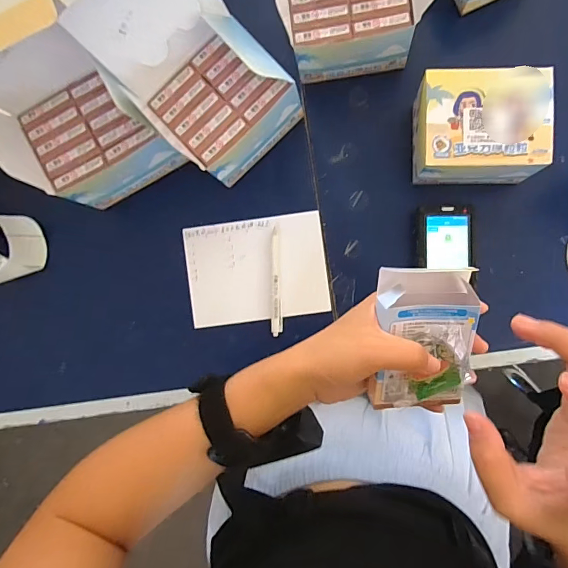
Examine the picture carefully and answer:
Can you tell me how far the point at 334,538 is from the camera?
309 millimetres

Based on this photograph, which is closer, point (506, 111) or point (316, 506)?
point (316, 506)

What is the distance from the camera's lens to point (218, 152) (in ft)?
1.488

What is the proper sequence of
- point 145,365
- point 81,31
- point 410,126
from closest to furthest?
1. point 81,31
2. point 410,126
3. point 145,365

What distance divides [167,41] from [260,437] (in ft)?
1.308

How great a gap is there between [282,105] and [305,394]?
334mm

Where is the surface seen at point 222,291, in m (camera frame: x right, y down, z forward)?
(-0.077, 0.009, 0.532)

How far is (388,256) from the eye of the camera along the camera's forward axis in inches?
19.92

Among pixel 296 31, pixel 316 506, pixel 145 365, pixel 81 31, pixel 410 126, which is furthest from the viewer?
pixel 145 365

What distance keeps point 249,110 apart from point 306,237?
6.42 inches

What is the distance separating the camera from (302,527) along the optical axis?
32.3 cm

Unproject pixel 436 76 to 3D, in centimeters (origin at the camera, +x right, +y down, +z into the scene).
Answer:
(16.7, -22.7, 41.4)

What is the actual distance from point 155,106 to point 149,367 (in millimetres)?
330

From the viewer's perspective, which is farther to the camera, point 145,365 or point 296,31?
point 145,365

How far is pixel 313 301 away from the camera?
0.515 m

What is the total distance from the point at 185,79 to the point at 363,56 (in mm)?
208

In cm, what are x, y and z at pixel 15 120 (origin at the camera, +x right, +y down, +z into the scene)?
(-29.3, -18.2, 48.3)

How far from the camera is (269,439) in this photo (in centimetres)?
30.0

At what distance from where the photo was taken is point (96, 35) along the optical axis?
0.393m

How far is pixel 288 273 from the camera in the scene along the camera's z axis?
1.692ft

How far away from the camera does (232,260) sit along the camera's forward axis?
1.749ft

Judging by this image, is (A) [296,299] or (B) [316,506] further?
(A) [296,299]

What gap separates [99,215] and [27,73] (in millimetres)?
167
